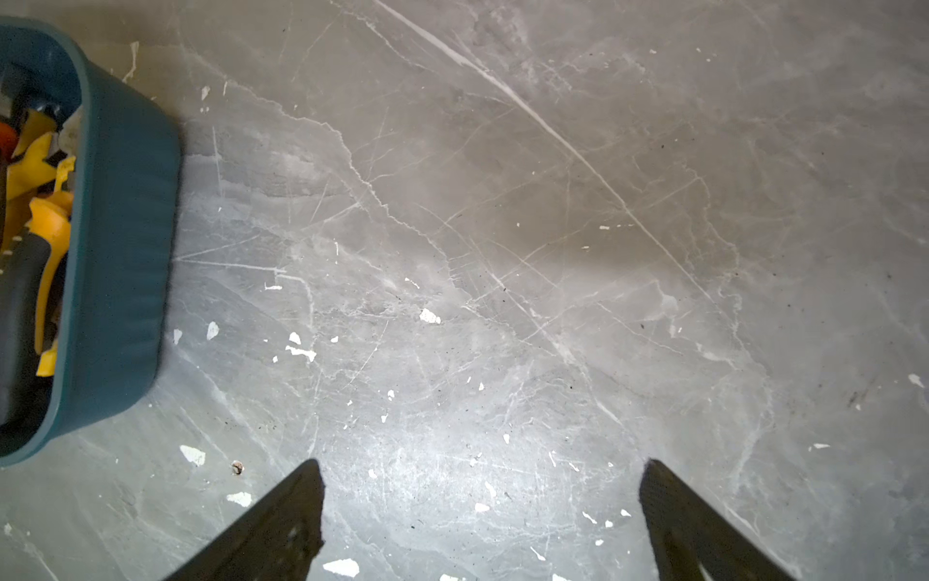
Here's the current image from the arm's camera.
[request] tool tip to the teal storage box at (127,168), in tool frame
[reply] 22.5 cm left, 6.0 cm up, 15.7 cm forward
